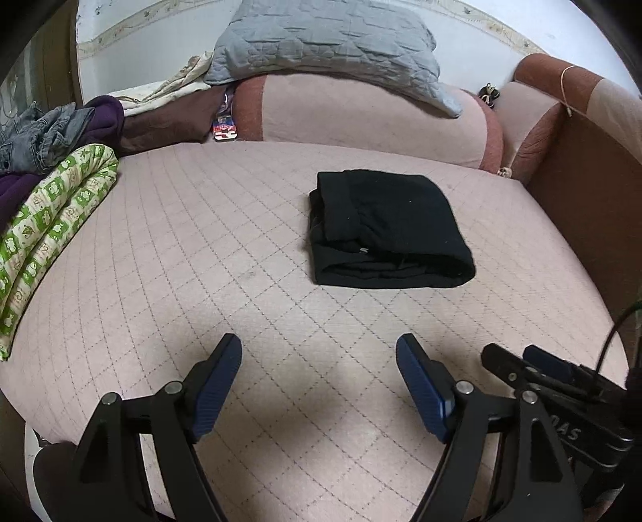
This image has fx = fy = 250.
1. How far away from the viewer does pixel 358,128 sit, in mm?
I'd estimate 530 mm.
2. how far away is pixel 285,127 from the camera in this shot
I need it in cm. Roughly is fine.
I'd estimate 54 cm.
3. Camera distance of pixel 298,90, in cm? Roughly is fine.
Around 48 cm.
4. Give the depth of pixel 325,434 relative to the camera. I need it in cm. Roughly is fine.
Estimated at 16 cm.
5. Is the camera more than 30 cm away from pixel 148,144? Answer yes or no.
Yes
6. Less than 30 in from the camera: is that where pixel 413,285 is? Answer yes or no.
Yes
